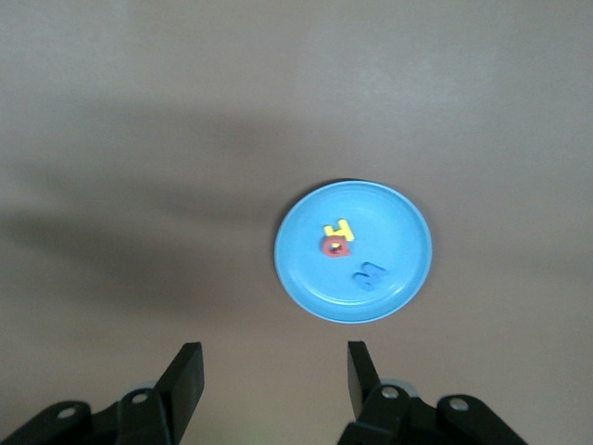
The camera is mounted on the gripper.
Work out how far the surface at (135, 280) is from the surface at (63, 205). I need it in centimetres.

14.1 cm

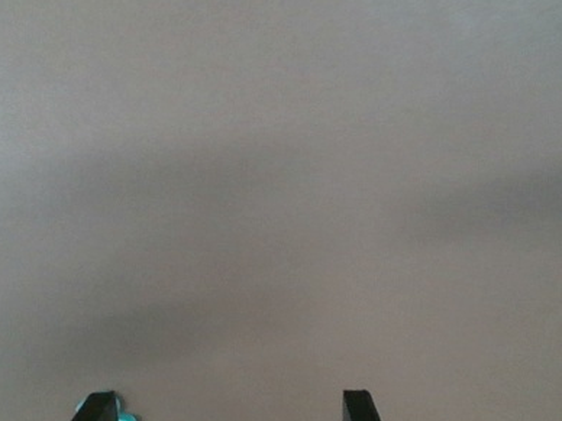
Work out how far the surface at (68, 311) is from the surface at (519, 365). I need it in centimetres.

28.8 cm

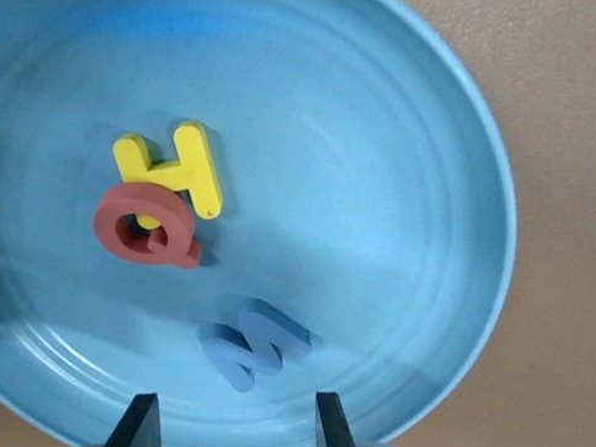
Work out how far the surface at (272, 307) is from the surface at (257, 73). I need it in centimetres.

8.5 cm

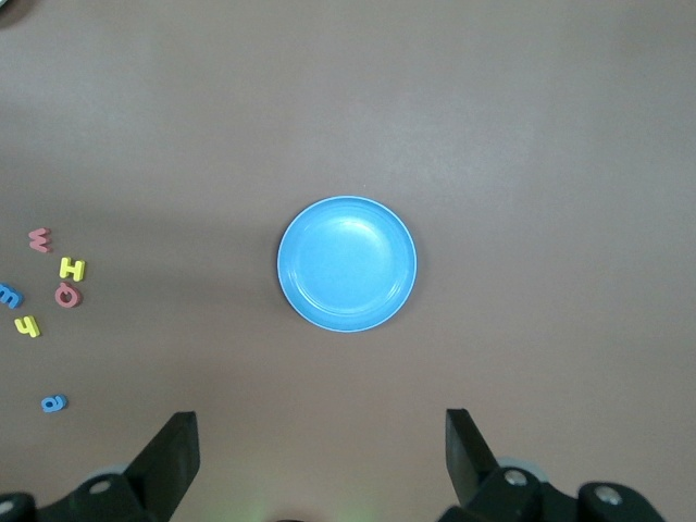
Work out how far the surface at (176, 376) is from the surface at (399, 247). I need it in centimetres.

39.8 cm

